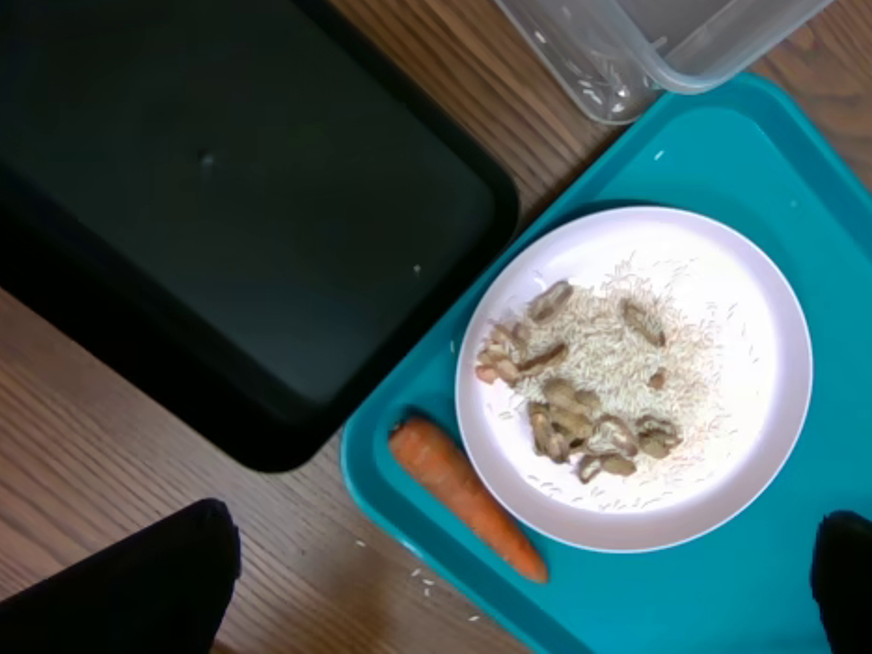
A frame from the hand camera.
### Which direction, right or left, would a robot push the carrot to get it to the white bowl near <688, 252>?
right

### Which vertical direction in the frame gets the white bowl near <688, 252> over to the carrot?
down

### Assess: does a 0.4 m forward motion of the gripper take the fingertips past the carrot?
yes

